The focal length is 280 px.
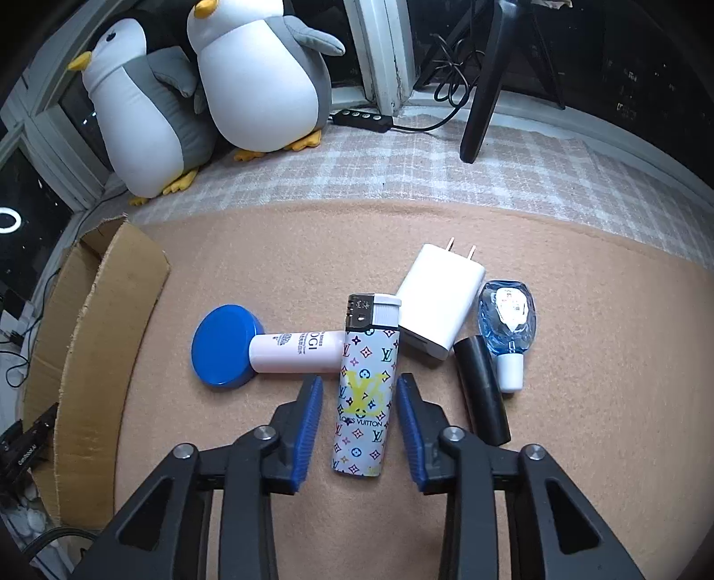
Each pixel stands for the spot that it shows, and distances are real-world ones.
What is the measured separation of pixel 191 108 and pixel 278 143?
0.14 metres

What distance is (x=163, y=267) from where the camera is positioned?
19.0 centimetres

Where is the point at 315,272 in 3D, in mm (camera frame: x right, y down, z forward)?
(-27, -23, 171)

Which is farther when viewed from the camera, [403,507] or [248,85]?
[248,85]

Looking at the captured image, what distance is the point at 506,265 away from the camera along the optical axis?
14.9 centimetres

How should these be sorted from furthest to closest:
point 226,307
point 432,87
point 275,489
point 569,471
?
point 432,87
point 226,307
point 569,471
point 275,489

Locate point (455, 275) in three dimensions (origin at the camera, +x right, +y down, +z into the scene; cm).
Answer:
(4.7, -1.7, 12.6)

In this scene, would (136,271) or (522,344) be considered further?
(136,271)

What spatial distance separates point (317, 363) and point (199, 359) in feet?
0.25

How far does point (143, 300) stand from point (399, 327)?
0.645 ft

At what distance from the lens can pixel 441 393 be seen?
0.416 feet

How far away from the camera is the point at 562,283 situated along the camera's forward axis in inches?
5.38

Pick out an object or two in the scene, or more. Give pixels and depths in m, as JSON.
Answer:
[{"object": "brown mat", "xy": [580, 339], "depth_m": 0.120}]

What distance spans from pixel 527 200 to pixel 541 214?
1.6 cm

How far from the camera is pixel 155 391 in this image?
15.5 cm

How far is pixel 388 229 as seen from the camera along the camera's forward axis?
175 mm

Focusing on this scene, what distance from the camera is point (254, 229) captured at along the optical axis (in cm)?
20.0

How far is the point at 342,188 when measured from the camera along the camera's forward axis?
204 millimetres
